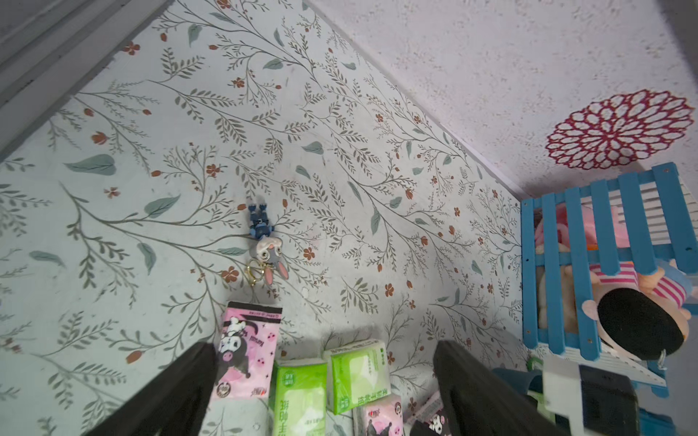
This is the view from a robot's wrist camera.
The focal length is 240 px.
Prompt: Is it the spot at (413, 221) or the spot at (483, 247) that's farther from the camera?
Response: spot at (483, 247)

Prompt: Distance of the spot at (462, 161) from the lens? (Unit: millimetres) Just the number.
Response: 500

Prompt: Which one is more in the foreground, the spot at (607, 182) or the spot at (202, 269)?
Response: spot at (202, 269)

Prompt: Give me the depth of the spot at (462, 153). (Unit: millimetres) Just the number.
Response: 505

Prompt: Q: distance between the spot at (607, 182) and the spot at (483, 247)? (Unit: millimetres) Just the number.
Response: 251

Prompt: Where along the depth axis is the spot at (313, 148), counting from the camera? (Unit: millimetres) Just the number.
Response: 336

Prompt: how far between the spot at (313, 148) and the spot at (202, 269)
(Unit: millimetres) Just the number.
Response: 196

